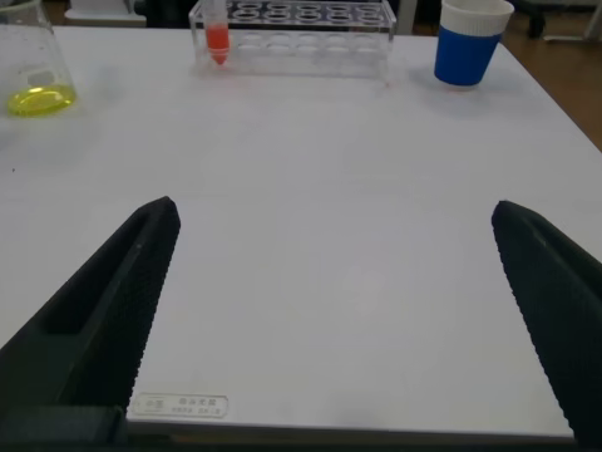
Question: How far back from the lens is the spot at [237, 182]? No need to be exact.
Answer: 360 mm

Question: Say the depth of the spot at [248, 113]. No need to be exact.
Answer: 450 mm

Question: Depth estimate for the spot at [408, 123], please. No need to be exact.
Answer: 438 mm

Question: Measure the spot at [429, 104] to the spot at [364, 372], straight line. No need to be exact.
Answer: 344 mm

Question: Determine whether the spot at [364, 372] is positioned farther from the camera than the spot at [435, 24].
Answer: no

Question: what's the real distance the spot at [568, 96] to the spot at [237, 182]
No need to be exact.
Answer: 2325 mm

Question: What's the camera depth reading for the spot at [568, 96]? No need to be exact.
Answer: 2075 mm

